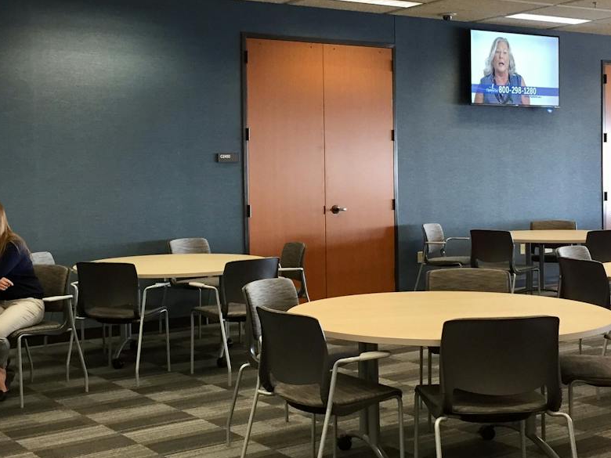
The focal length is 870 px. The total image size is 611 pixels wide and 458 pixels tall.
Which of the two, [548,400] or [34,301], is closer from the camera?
[548,400]

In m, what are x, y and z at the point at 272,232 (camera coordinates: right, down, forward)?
(-0.33, 0.04, 8.68)

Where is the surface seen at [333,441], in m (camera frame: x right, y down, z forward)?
(0.14, 1.06, 4.37)

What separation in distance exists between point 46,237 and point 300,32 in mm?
3315

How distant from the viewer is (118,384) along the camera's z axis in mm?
5953

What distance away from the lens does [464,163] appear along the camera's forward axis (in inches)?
396

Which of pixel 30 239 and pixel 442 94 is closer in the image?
pixel 30 239

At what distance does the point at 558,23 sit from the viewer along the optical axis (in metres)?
10.2

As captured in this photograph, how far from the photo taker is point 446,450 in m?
4.48

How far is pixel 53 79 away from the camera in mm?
7358

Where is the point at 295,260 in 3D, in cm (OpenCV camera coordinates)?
(-8, 26, 712)

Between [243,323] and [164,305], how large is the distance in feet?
3.45

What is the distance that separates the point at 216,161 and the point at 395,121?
2.25 meters

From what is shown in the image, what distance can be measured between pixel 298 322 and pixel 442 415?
0.66 meters

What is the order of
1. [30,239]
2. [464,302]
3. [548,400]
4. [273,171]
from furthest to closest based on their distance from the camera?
[273,171] > [30,239] > [464,302] > [548,400]

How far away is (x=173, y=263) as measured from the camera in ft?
21.5

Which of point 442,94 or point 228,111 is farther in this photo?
point 442,94

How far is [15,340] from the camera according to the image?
648cm

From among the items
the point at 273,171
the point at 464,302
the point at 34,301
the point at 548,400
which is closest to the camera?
the point at 548,400

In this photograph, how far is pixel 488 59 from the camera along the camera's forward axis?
9.99 m

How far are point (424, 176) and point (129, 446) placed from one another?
5927 millimetres

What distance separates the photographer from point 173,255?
23.4 feet

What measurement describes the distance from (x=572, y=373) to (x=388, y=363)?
2676 mm
